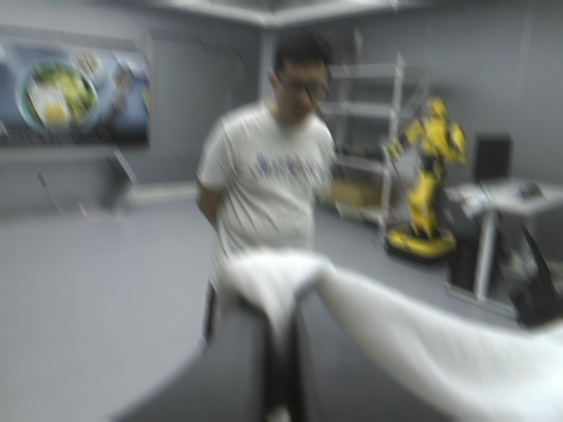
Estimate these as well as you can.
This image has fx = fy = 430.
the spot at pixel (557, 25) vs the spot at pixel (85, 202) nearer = the spot at pixel (557, 25)
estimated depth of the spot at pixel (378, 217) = 17.2 feet
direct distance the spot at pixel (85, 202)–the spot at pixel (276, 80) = 14.7 feet
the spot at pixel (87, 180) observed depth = 16.7 feet
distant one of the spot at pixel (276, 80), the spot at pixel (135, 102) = the spot at pixel (135, 102)
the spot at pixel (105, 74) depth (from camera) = 16.8 feet
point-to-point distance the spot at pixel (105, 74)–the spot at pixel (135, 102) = 1.5 feet
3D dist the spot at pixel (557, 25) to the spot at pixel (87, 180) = 16.2 feet
